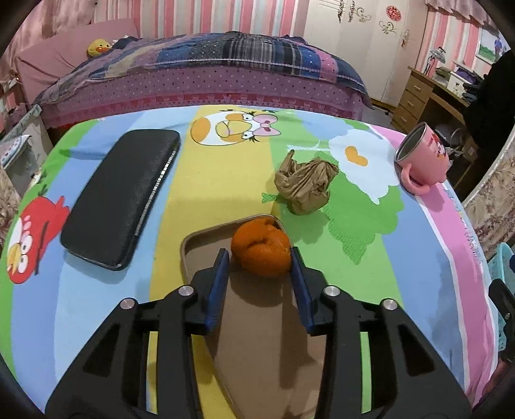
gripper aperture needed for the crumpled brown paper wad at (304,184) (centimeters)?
4 centimeters.
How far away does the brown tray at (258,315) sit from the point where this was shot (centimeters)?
11 centimeters.
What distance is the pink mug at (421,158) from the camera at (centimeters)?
19 centimeters.
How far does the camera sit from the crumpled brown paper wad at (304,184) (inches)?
6 inches.
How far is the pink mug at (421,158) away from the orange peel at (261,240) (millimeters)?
234 millimeters.
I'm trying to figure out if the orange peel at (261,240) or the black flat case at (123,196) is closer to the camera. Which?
The orange peel.
